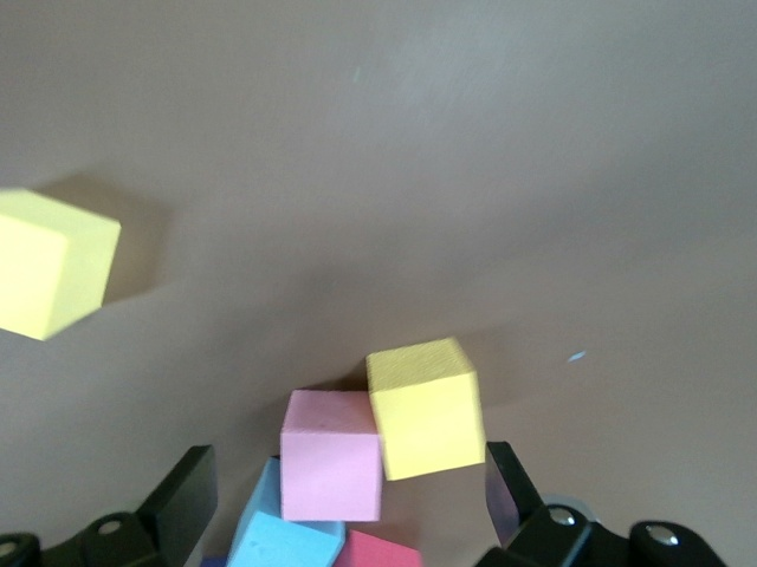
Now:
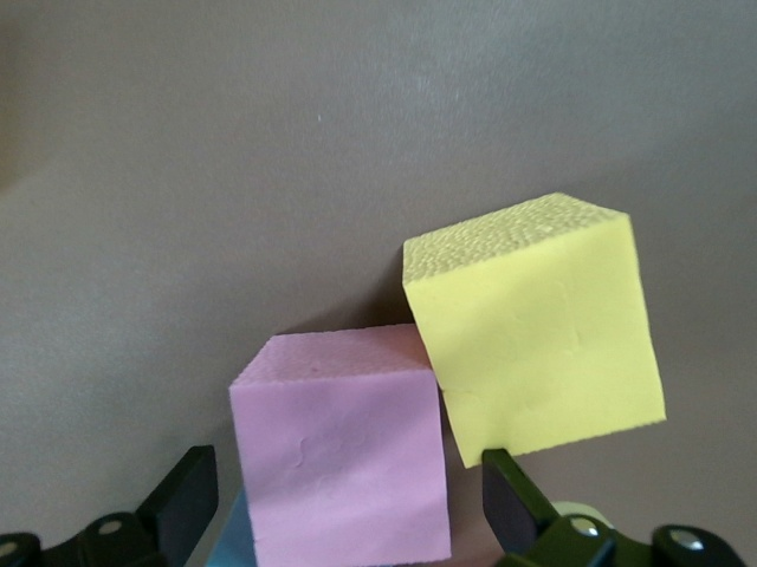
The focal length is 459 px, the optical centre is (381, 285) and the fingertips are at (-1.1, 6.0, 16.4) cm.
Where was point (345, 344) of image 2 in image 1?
[336, 405]
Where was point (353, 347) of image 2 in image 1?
[340, 409]
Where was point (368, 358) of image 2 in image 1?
[349, 419]
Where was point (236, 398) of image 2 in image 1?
[281, 441]
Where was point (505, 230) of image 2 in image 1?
[421, 365]
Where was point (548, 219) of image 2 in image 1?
[440, 362]
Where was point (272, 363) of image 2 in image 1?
[299, 415]
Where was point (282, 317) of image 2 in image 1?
[299, 382]
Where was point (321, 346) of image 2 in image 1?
[323, 404]
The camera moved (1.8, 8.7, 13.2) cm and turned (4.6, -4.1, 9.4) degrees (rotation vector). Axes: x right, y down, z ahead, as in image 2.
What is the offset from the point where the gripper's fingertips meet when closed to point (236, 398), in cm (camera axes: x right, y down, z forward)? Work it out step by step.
In image 1: (281, 441)
Lens distortion: small
With the camera's turn undone = (281, 441) rotated by (-4.6, 4.1, -9.4) degrees = (342, 493)
Disparity in x = 342 - 236 = 106 px
Pixels from centre = 342 - 381 = -39 px
Depth = (focal length · move right - pixels from centre · move ahead) / disparity = (459 · 1.8 - (-39) · 13.2) / 106 = (826.2 - (-514.8)) / 106 = 1341 / 106 = 12.7 cm
Right of the camera = (x - centre x) · depth / focal length = (236 - 381) · 12.7 / 459 = -4.0 cm
Down from the camera = (y - centre y) · depth / focal length = (398 - 285) · 12.7 / 459 = 3.1 cm
From the fingertips = (right, down, depth) - fingertips = (-4.0, 3.1, 12.7) - (-1.1, 6.0, 16.4) = (-2.9, -2.9, -3.7) cm
If I closed now, would that point be between the fingertips? no
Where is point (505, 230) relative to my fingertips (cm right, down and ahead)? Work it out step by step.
In image 1: (421, 365)
Lens distortion: small
With the camera's turn undone = (421, 365) rotated by (-4.6, 4.1, -9.4) degrees = (471, 394)
Disparity in y = 394 - 230 = 164 px
Pixels from centre = 394 - 285 = 109 px
Depth = (focal length · move down - pixels from centre · move ahead) / disparity = (459 · 8.7 - 109 · 13.2) / 164 = (3993.3 - 1438.8) / 164 = 2554.5 / 164 = 15.6 cm
Right of the camera = (x - centre x) · depth / focal length = (505 - 381) · 15.6 / 459 = 4.2 cm
Down from the camera = (y - centre y) · depth / focal length = (230 - 285) · 15.6 / 459 = -1.9 cm
From the fingertips = (right, down, depth) - fingertips = (4.2, -1.9, 15.6) - (-1.1, 6.0, 16.4) = (5.3, -7.9, -0.8) cm
If I closed now, would that point be between the fingertips? no
